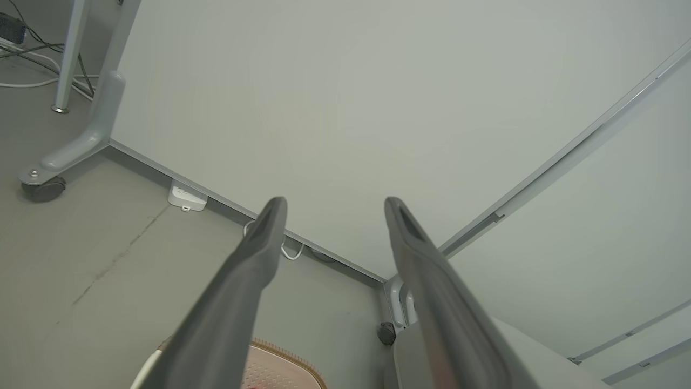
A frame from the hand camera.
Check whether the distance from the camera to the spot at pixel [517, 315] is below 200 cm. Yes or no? yes
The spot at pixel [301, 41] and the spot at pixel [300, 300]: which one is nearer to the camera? The spot at pixel [301, 41].
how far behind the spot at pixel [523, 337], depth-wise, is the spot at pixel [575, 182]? Depth difference is 12.8 cm.
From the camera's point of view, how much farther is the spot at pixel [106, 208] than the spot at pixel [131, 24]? by 7.6 cm
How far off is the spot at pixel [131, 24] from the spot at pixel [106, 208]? They're about 40.2 cm apart.
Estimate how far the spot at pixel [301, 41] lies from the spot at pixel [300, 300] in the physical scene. About 65.7 cm apart.
